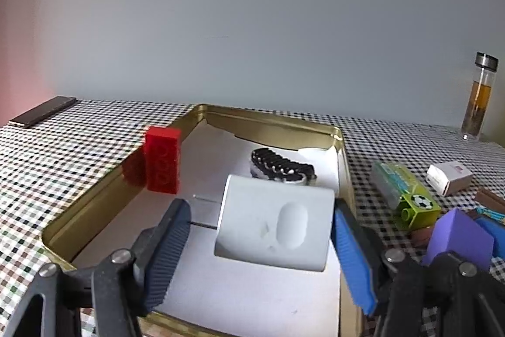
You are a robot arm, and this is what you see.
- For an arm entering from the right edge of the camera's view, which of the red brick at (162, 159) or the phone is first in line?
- the red brick
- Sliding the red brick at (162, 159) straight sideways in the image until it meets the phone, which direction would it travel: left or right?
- left
